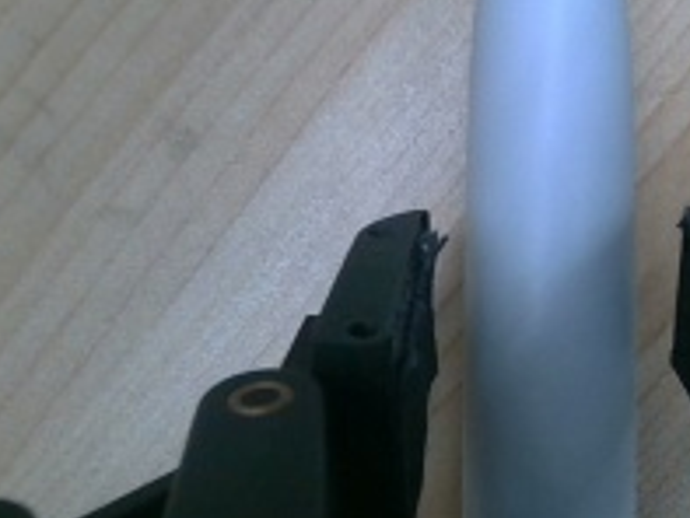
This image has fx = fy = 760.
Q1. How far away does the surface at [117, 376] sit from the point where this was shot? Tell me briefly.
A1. Measured from the camera, the surface at [117, 376] is 13.5 cm away.

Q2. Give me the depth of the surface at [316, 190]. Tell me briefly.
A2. The distance between the lens and the surface at [316, 190] is 12.7 cm.

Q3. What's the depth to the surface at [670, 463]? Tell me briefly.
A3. The camera is separated from the surface at [670, 463] by 11.6 cm.

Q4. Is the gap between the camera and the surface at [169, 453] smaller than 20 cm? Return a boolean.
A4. true

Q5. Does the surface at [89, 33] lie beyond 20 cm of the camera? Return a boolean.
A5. false

